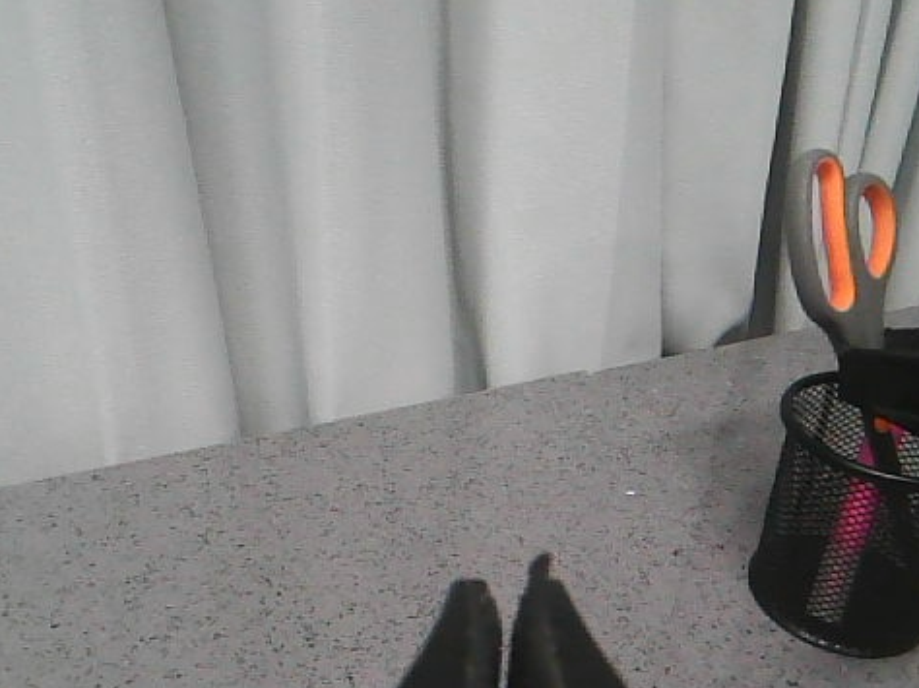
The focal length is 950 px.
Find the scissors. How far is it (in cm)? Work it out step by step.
Location: (846, 309)
Edge pixels: (841, 167), (841, 349)
Span in pixels = 349 − 167 = 182 px
Real span ≈ 7.2 cm
Distance = focal length × real span / span in pixels = 950 × 7.2 / 182 = 37.6 cm
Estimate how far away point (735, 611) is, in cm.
43.5
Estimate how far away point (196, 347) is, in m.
0.49
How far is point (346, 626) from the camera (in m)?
0.41
